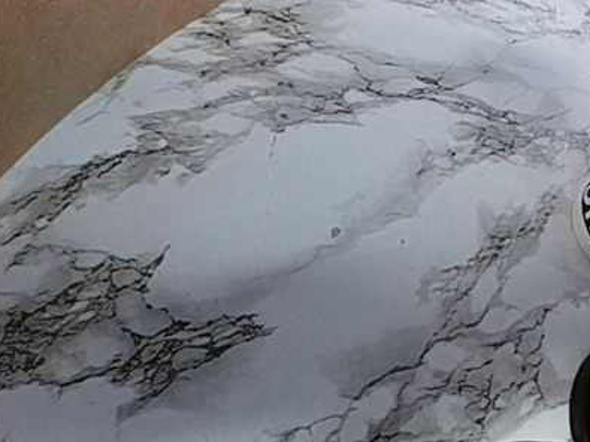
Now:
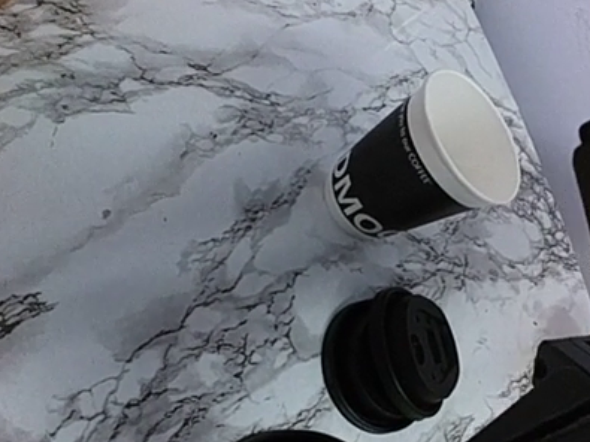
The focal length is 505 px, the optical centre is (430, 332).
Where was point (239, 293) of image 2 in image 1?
[485, 329]
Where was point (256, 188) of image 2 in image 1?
[501, 213]
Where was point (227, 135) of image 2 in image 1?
[467, 153]
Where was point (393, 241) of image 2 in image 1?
out of view
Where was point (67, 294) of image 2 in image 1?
[289, 319]
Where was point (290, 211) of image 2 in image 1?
[538, 240]
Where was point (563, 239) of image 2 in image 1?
out of view
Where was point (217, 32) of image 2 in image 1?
[443, 45]
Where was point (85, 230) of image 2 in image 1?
[311, 249]
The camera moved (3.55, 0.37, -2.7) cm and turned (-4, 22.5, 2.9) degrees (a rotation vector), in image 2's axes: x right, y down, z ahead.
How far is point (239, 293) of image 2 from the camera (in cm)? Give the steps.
Match in image 1: (485, 329)
Lens distortion: too large to triangulate
Depth ~ 27.0 cm
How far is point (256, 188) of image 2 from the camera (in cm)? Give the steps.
Match in image 1: (501, 213)
Lens distortion: too large to triangulate
Depth ~ 29.1 cm
